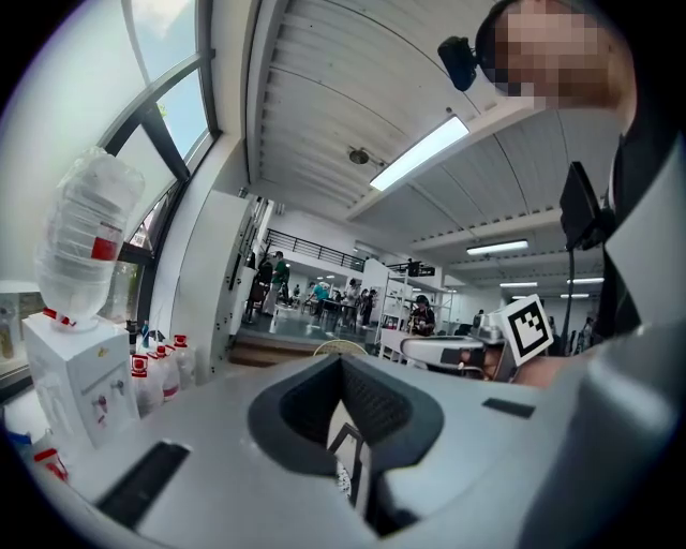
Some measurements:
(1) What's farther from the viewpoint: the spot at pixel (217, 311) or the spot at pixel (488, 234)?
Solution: the spot at pixel (488, 234)
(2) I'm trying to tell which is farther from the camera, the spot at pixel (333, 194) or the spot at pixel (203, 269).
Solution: the spot at pixel (333, 194)
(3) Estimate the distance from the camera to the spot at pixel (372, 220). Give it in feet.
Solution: around 10.8 ft
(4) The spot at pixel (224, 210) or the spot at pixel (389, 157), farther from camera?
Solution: the spot at pixel (389, 157)
